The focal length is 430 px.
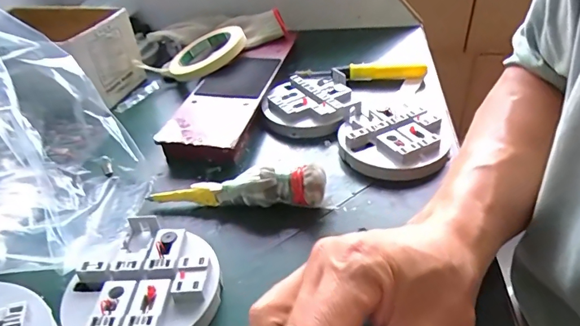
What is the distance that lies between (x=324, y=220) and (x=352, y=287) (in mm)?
160

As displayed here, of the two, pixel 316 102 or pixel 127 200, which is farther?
pixel 316 102

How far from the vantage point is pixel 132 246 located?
32.3 cm

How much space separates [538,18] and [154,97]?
431 mm

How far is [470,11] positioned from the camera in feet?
4.653

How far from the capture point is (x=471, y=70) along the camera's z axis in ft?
4.994

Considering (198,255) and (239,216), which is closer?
(198,255)

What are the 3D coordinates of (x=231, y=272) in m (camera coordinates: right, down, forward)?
(-0.043, 0.079, 0.313)

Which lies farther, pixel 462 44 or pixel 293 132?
pixel 462 44

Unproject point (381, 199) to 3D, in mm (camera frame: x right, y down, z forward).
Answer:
(78, 32, 367)

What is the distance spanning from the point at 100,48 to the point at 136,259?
306 millimetres

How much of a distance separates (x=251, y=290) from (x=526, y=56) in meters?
0.281

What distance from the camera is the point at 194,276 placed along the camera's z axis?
0.287 m

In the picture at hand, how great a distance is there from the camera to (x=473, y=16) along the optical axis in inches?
56.33

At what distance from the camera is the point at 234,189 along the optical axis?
14.10 inches

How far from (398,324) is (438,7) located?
1.387 meters

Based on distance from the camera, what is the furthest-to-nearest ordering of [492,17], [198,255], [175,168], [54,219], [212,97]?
[492,17]
[212,97]
[175,168]
[54,219]
[198,255]

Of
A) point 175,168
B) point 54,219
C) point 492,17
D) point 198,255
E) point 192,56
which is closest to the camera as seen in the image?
point 198,255

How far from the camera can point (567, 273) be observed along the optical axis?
245 millimetres

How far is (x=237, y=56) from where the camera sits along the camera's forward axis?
0.543 m

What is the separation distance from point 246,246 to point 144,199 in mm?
109

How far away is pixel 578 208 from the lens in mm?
240

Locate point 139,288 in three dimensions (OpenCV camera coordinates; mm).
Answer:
(-99, 83, 283)
